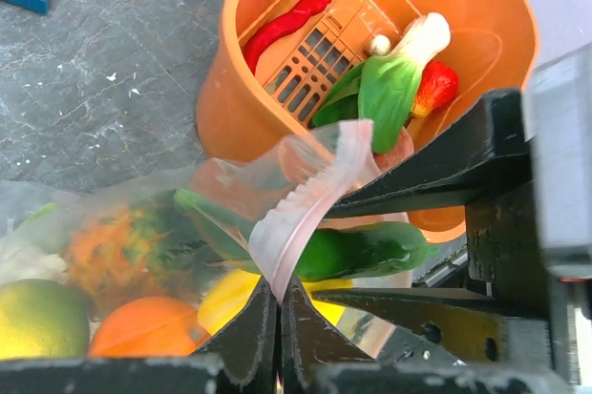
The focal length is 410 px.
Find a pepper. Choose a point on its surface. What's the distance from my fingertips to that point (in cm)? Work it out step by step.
Where the fingertips would meet: at (279, 282), depth ≈ 14.9 cm
Pepper: at (437, 91), depth ≈ 52.6 cm
Ahead = object depth - fingertip depth = 52.6 - 14.9 = 37.7 cm
Right of the fingertips ≈ 19.7 cm
Down from the fingertips ≈ -19.7 cm
Distance = sqrt(ahead^2 + right^2 + down^2) = sqrt(37.7^2 + 19.7^2 + (-19.7)^2) = 46.9 cm
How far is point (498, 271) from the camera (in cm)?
15.3
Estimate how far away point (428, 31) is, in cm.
51.9
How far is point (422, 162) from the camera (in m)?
0.157
